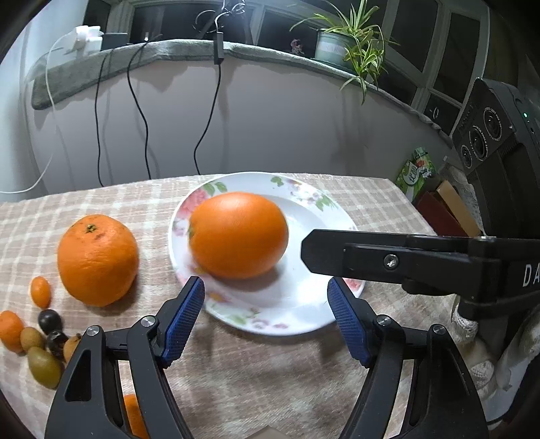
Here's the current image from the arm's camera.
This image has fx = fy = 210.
Prompt: Quick one: the white flowered plate at column 313, row 314 or pixel column 252, row 107, which is farther out from the camera?
Response: That's pixel column 252, row 107.

Prompt: Depth of the large smooth orange at column 238, row 234 from the viewer?
Response: The large smooth orange at column 238, row 234 sits about 126 mm away.

Prompt: distance from the rough-skinned orange at column 98, row 260 to the white flowered plate at column 313, row 314?
Response: Looks like 154 mm.

Prompt: How far is pixel column 131, row 294 from where the picture was taken?
Response: The camera is 139 mm from pixel column 131, row 294.

Prompt: which is nearer, the rough-skinned orange at column 98, row 260 or pixel column 305, row 299
Response: The closer one is the rough-skinned orange at column 98, row 260.

Prompt: Is pixel column 127, row 223 nearer the camera than pixel column 127, row 314 is? (Y/N)
Response: N

